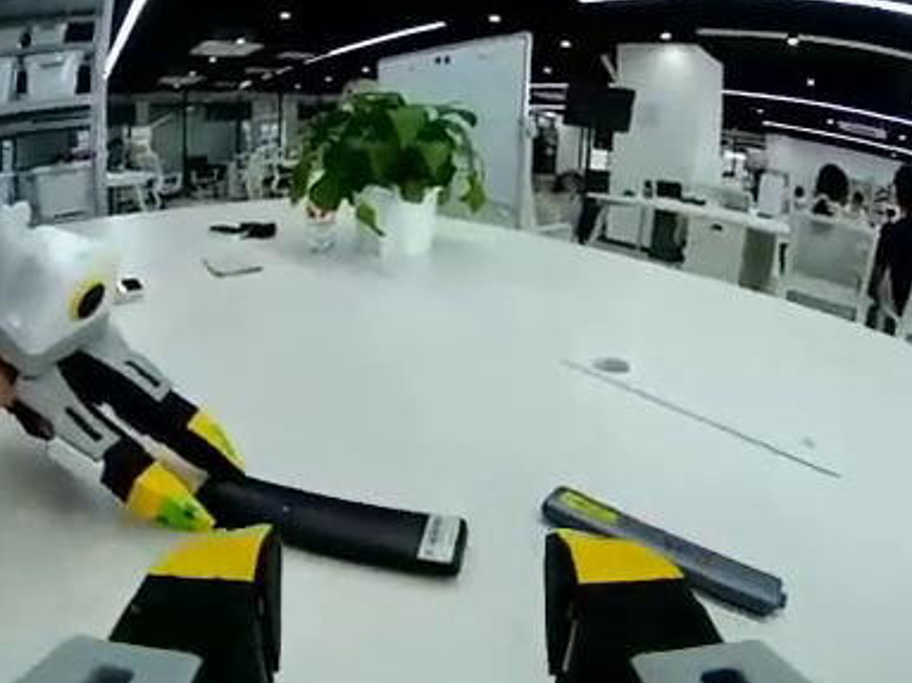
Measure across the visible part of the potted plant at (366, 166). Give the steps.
Physical size ~ 33.3 cm
Edges: (302, 153), (483, 192)
Size in the image = sqrt((483 - 302)**2 + (192 - 153)**2) = 185 px
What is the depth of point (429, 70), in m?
1.78
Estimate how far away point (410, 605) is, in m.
0.20
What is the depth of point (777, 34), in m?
3.30
